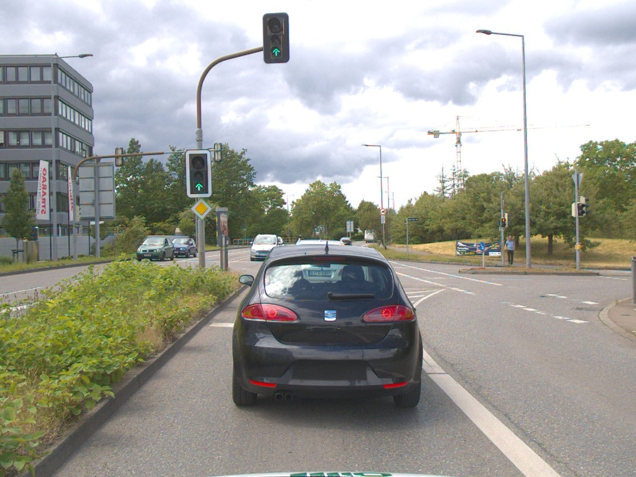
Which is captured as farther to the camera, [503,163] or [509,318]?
[503,163]

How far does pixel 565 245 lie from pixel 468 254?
1062cm

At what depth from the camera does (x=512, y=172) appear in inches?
2118

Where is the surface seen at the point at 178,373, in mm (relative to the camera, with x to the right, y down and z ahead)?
(-1581, 1454, 7262)

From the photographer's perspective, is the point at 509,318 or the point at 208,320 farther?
the point at 509,318

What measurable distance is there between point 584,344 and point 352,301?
583cm

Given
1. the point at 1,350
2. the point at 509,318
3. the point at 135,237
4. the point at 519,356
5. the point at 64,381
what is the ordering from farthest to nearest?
1. the point at 135,237
2. the point at 509,318
3. the point at 519,356
4. the point at 1,350
5. the point at 64,381

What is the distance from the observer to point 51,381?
493 cm

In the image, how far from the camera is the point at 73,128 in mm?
74141

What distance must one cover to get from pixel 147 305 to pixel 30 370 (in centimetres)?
483

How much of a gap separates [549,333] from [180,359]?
20.3ft

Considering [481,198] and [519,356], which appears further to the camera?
[481,198]

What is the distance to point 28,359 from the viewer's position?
18.4ft

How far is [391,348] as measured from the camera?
17.2ft

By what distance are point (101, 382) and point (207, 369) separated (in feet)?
6.35

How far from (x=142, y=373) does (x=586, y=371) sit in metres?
5.14

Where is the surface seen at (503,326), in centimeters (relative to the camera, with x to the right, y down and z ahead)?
(332, 151, 1157)

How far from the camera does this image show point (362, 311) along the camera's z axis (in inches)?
208

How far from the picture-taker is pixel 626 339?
10.1 metres

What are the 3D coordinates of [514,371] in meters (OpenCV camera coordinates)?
(2.36, 1.52, 7.74)

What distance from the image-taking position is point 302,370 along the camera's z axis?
4955 mm

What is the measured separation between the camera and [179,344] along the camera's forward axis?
8613 millimetres

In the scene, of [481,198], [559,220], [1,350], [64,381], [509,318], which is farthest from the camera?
[481,198]
